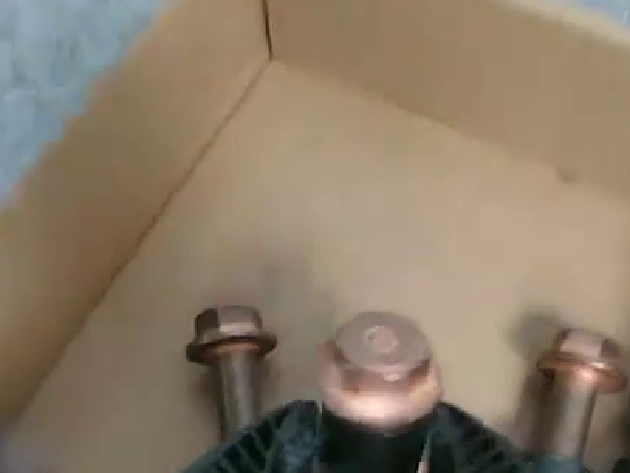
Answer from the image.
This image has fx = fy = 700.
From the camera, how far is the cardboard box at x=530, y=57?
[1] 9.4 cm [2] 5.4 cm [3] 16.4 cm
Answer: 3
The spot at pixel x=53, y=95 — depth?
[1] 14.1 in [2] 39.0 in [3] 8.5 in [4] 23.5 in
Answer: 3
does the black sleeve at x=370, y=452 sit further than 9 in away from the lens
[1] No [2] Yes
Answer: 1
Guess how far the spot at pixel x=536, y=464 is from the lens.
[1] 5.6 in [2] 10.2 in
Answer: 1
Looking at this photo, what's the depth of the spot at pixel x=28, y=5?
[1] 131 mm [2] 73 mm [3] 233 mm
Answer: 3
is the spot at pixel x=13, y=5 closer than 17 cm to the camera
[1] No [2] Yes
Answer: 1
